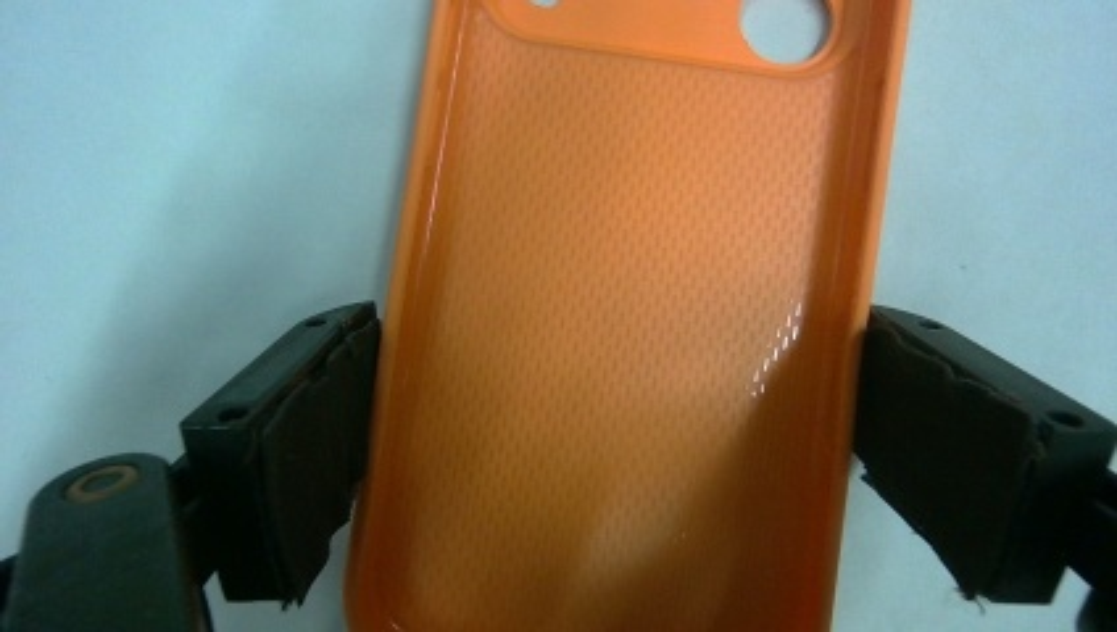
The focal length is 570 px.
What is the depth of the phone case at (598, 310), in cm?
8.6
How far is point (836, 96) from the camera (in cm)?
9.0
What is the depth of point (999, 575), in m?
0.061
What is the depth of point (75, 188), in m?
0.102
